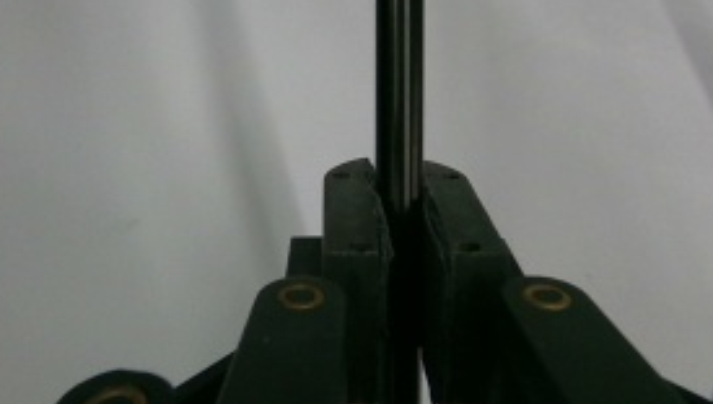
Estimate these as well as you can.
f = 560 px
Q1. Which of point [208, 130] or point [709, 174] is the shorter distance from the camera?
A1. Point [208, 130], it seems.

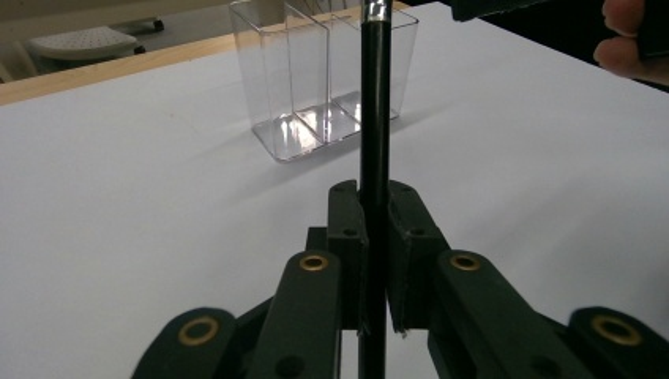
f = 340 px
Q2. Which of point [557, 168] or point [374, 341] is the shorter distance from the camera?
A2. Point [374, 341], it seems.

